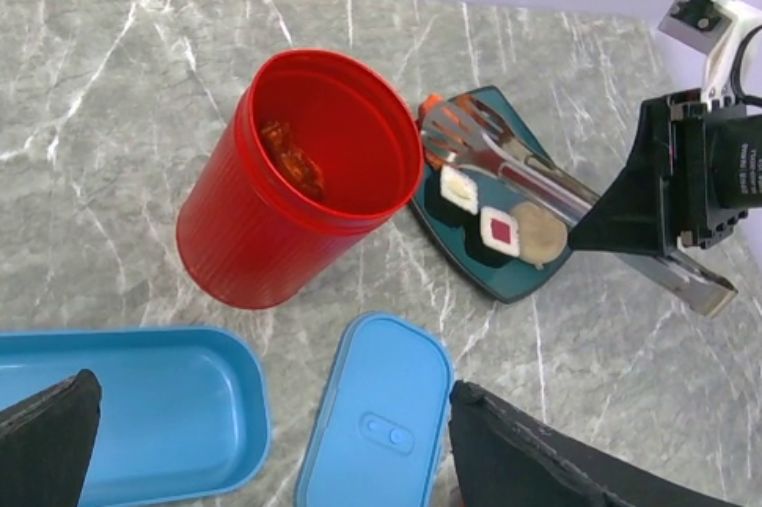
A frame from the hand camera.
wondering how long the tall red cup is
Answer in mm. About 178 mm.
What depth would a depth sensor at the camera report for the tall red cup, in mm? About 354 mm.
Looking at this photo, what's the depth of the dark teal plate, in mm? About 535 mm.
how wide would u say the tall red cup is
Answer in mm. About 96 mm.
